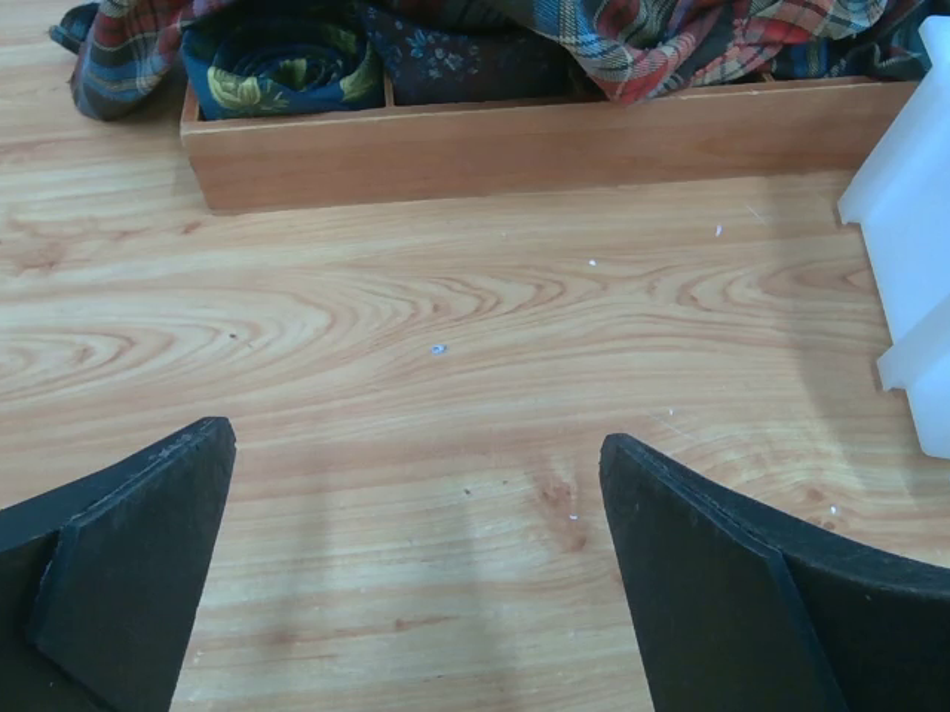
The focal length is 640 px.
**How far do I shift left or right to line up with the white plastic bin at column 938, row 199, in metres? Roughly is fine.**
0.19 m right

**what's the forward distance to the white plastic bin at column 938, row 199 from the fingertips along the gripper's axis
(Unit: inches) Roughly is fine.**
5 in

